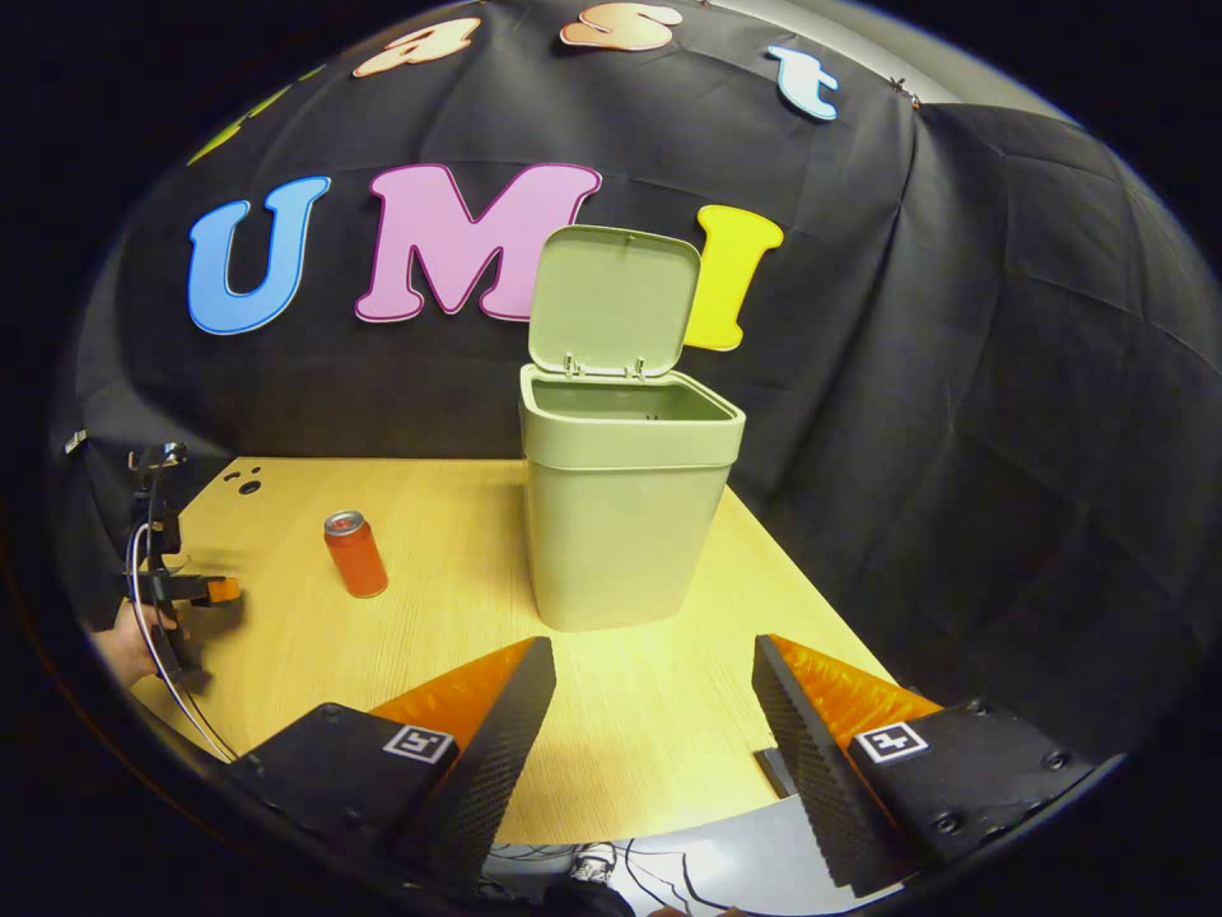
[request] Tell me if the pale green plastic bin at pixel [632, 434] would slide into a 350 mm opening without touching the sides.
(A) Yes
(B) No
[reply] A
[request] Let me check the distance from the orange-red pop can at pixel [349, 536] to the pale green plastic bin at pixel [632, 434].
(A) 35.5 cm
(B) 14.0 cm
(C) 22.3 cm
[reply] A
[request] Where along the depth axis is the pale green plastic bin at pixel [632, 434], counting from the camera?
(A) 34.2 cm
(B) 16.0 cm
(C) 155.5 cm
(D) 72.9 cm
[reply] A
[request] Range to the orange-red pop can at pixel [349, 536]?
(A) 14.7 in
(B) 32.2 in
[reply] A
